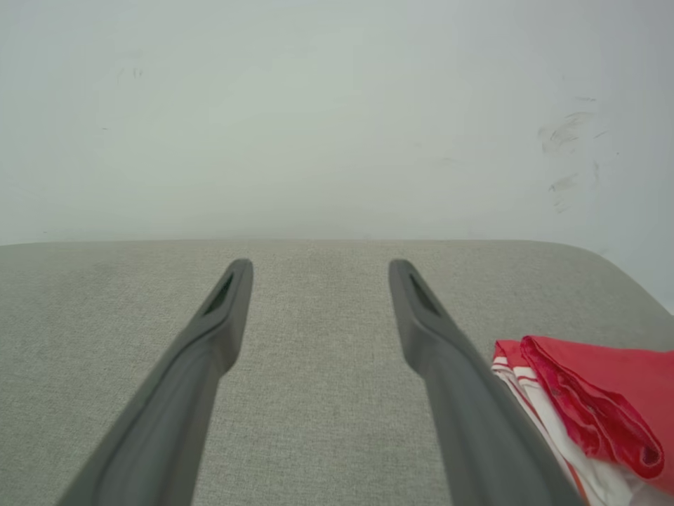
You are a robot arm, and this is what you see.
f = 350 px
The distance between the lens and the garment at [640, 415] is 23 centimeters.
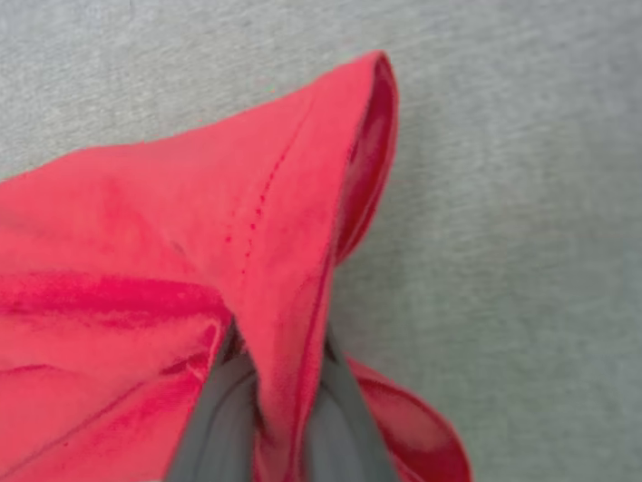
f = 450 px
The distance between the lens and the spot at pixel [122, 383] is 15 centimeters.
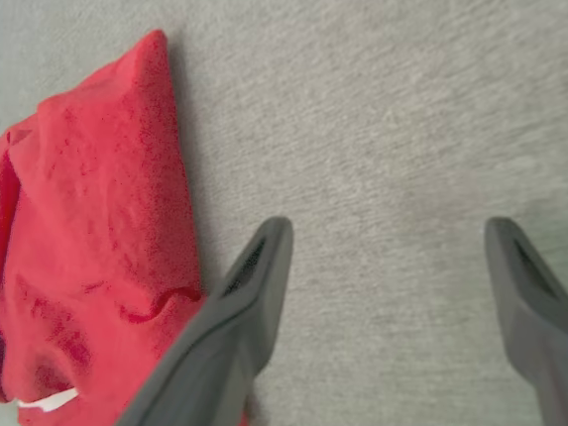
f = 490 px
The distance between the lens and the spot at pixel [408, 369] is 13 centimeters.
